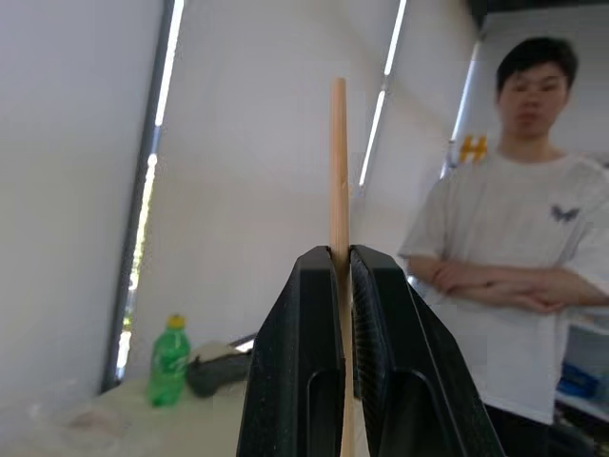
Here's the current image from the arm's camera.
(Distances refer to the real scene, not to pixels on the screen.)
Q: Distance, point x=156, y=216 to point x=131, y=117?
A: Somewhere around 25.9 cm.
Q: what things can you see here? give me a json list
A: ["wooden stick", "black gripper", "green plastic bottle with a yellow cap", "person in a white t-shirt", "table", "window blinds", "dark object beside the bottle"]
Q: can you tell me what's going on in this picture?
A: a black gripper is holding a thin wooden stick upright while someone in a white t-shirt stands with folded arms in the background, near a table with a green bottle on it.
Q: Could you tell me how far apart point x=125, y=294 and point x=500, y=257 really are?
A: Estimated: 94.9 cm.
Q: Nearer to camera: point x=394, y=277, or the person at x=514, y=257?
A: Should be point x=394, y=277.
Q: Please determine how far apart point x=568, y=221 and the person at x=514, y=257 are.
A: It's about 14.6 cm.
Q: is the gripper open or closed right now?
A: closed around a thin stick
